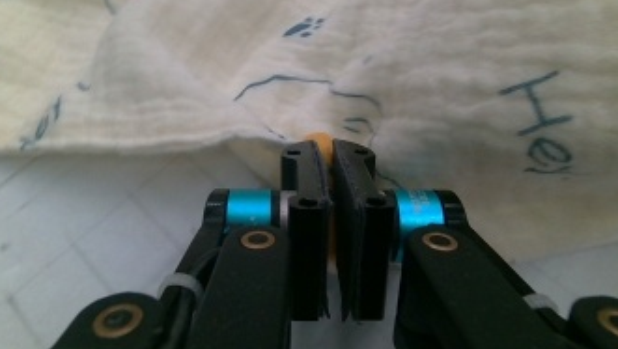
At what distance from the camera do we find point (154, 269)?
0.108 m

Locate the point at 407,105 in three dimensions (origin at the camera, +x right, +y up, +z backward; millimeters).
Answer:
(23, 16, -96)

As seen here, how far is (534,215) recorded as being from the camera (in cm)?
9.6

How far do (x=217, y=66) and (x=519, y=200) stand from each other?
0.305 feet

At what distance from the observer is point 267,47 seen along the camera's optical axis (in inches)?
5.28

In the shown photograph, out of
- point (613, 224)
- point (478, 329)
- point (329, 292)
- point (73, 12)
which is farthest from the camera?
point (73, 12)

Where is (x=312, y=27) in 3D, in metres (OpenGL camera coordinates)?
(0.001, 0.049, -0.134)

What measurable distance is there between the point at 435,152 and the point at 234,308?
0.192 feet

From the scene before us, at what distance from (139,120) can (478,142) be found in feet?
0.275

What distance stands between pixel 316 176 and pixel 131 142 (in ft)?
0.187

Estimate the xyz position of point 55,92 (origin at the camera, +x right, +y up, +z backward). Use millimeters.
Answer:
(-80, 26, -122)

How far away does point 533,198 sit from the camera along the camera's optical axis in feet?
0.312

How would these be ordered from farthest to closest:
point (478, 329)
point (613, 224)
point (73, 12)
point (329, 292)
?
point (73, 12) > point (613, 224) > point (329, 292) > point (478, 329)

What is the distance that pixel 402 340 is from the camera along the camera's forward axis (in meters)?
0.077

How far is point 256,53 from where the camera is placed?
13.3 centimetres

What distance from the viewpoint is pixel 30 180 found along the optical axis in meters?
0.119

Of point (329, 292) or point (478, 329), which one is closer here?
point (478, 329)

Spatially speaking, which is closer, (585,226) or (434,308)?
(434,308)

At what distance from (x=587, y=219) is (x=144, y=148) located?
0.114 meters

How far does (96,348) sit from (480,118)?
79mm

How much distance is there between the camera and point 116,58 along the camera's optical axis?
11.5cm

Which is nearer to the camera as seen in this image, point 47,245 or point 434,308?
point 434,308

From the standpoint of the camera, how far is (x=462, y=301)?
0.059 metres
